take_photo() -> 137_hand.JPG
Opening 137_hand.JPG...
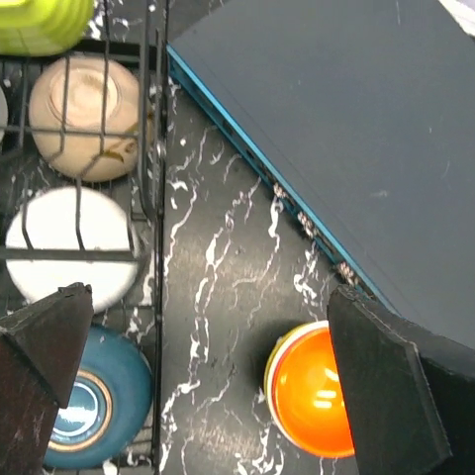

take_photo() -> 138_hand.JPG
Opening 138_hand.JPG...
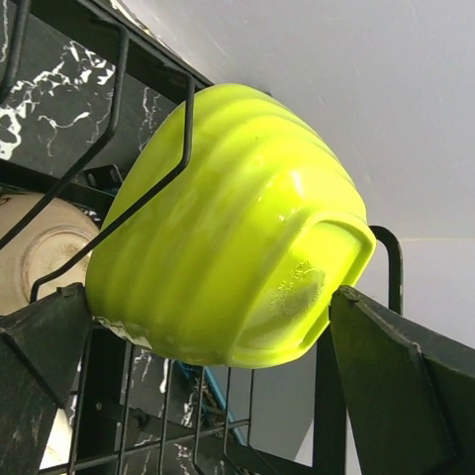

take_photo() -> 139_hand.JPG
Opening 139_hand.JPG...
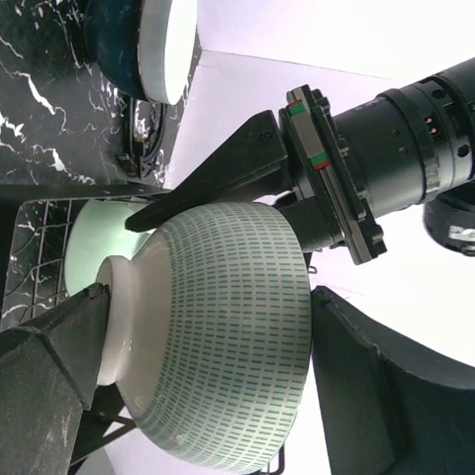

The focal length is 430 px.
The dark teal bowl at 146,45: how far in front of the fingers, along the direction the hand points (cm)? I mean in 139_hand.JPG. 27.6 centimeters
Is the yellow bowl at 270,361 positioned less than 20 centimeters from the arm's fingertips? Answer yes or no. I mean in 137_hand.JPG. no
